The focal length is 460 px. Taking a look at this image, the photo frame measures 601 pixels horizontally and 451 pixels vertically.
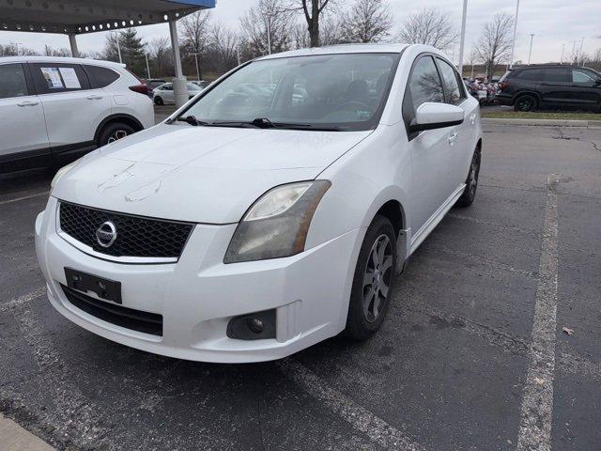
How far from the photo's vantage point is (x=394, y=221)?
2803mm

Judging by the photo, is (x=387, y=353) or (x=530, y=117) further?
(x=530, y=117)

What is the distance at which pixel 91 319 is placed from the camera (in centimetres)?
228

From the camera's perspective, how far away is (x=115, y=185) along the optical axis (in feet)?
7.37

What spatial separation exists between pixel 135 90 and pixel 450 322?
6.50 m

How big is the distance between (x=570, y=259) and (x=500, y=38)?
53.4 meters

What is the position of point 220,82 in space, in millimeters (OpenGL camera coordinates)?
(-662, 1180, -3799)

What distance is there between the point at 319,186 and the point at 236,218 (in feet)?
1.34

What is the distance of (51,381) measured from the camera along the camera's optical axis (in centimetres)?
237

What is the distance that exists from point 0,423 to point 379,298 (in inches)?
77.6

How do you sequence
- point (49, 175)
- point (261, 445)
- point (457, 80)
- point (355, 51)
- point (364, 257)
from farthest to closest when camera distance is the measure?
1. point (49, 175)
2. point (457, 80)
3. point (355, 51)
4. point (364, 257)
5. point (261, 445)

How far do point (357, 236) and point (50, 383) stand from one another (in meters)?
1.73

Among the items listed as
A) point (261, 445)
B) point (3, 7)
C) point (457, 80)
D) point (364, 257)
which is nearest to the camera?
point (261, 445)

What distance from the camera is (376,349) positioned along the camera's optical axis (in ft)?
8.54

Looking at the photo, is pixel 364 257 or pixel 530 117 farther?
pixel 530 117

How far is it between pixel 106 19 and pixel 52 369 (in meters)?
15.4

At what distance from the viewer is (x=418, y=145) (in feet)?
9.82

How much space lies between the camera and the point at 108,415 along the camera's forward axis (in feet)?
6.99

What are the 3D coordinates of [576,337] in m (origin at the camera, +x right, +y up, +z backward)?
(1.61, -0.66, -2.70)

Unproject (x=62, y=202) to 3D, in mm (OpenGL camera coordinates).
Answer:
(-1254, 121, -2428)

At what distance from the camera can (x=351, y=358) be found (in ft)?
8.25

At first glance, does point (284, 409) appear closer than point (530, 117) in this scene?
Yes

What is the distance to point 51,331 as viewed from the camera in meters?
2.85
